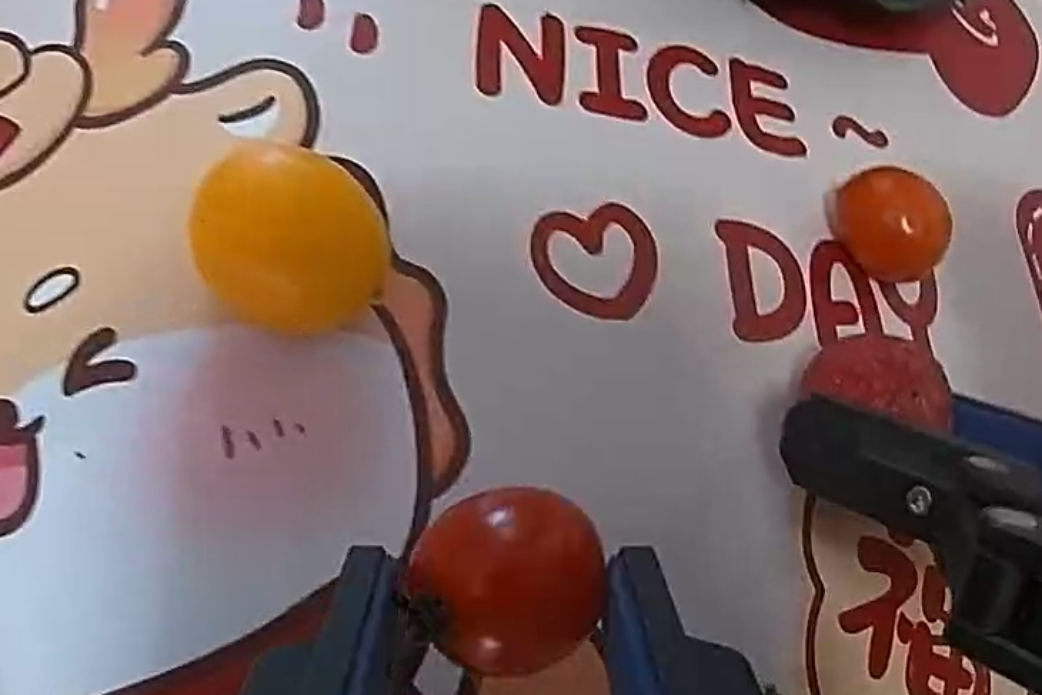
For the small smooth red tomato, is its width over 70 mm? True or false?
False.

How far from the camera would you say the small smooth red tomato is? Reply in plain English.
The small smooth red tomato appears at a camera distance of 115 mm.

